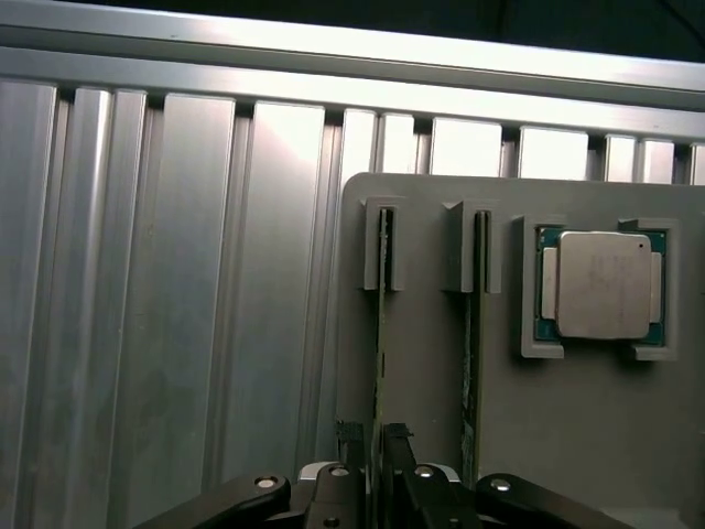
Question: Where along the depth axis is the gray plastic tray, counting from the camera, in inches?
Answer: 7.2 inches

